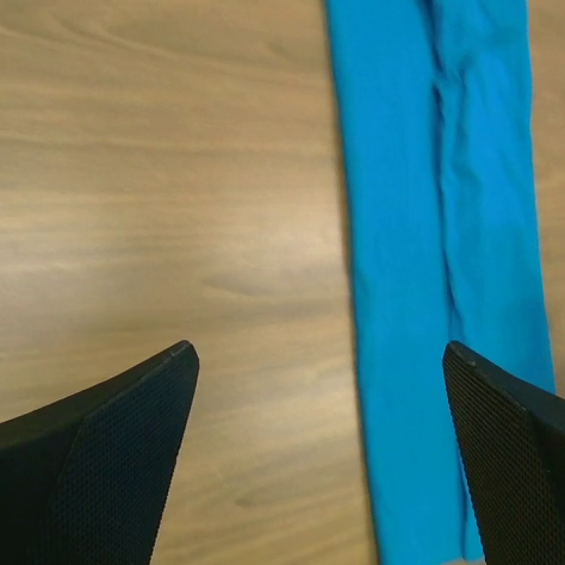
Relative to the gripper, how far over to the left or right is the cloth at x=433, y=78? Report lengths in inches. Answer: 3 to the right
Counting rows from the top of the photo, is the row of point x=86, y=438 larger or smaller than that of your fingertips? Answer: larger
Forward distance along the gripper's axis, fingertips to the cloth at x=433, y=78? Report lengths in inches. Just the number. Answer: 11
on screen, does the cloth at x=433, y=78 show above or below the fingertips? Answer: above
